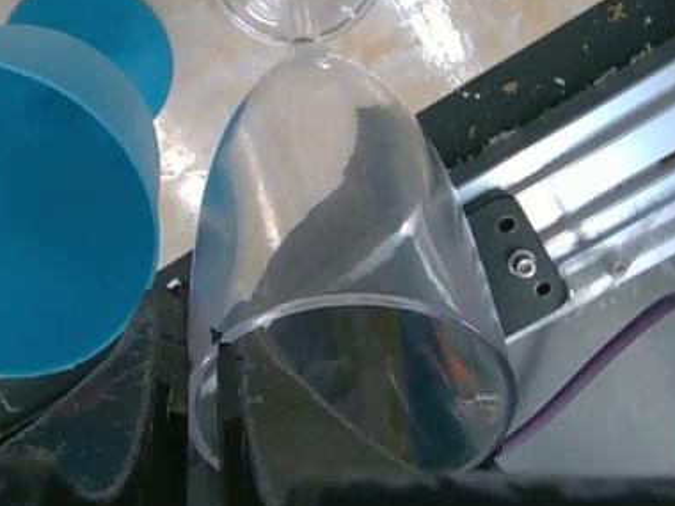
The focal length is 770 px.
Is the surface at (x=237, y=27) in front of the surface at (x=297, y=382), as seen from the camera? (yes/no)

no

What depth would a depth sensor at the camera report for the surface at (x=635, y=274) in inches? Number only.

15.7

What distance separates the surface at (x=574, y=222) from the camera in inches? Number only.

15.2

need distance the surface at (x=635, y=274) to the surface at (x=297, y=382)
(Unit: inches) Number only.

13.2

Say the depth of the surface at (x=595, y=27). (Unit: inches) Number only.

14.2

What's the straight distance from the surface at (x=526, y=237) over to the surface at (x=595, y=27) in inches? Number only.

4.0

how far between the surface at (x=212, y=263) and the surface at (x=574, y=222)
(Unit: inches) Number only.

11.4

